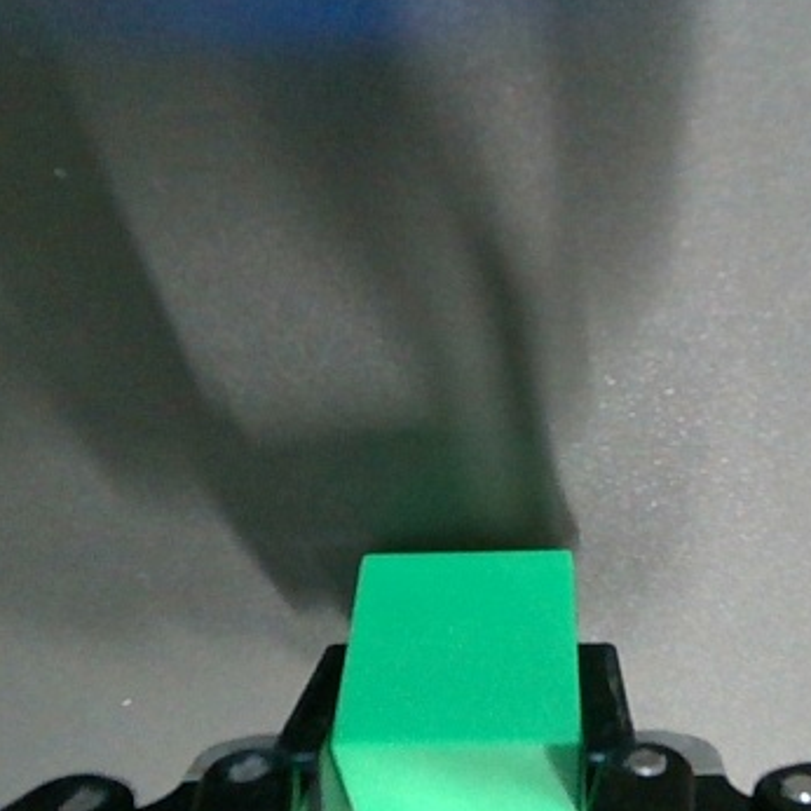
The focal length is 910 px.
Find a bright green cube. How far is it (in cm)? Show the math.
Pixel: (458, 716)
Endpoints: (338, 703), (577, 703)
Size in the image = 577 − 338 = 239 px
Actual size ≈ 3.4 cm
Depth = focal length × actual size / size in the image = 910 × 3.4 / 239 = 12.9 cm
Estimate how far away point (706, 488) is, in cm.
14.9
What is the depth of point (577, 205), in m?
0.11
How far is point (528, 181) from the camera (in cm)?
11.1
